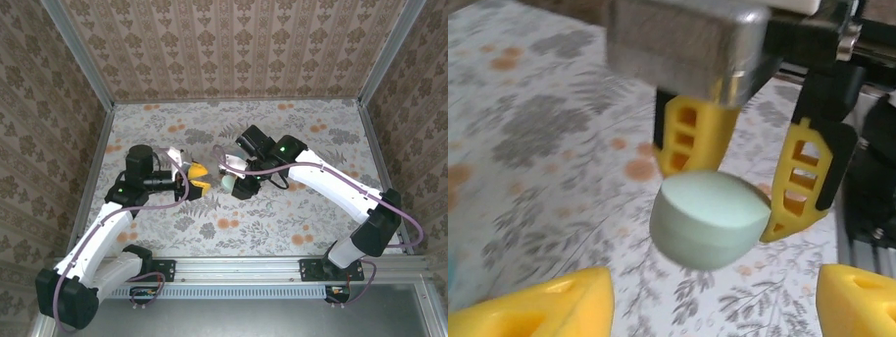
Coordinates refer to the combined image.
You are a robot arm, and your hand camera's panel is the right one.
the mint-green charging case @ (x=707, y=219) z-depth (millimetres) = 138
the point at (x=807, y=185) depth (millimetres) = 152
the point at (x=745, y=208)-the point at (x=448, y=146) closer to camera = point at (x=745, y=208)
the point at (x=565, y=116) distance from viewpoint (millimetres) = 545
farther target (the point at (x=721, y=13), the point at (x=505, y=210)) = point at (x=505, y=210)
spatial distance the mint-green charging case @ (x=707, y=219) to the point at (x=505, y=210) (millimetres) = 338
